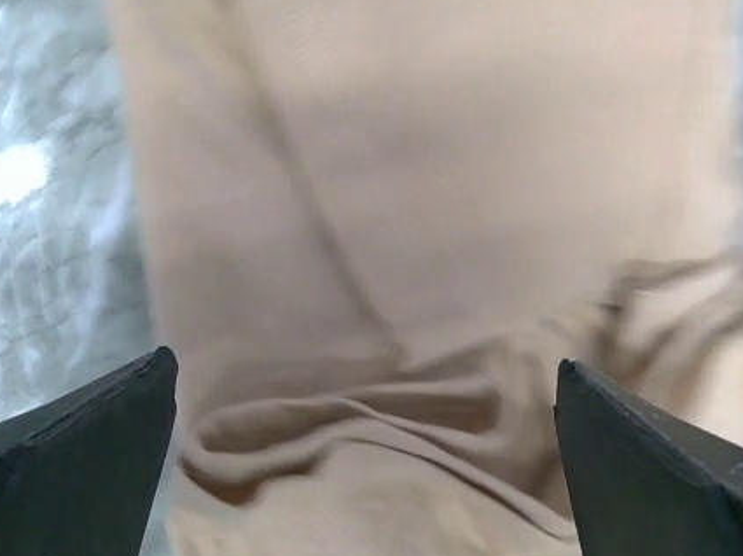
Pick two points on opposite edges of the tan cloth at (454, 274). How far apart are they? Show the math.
Real span ≈ 20.3 cm
Edge pixels: (155, 305), (731, 246)
Apparent span = √((731 - 155)² + (305 - 246)²) = 579 px
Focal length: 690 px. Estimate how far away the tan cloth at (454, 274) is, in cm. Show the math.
Distance from the camera = focal length × real span / apparent span = 690 × 20.3 / 579 = 24.2 cm
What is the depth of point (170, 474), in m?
0.212
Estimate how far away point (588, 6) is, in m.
0.242
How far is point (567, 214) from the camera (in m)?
0.239
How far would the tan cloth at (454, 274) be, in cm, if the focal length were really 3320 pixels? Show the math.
Distance from the camera = focal length × real span / apparent span = 3320 × 20.3 / 579 = 116.4 cm
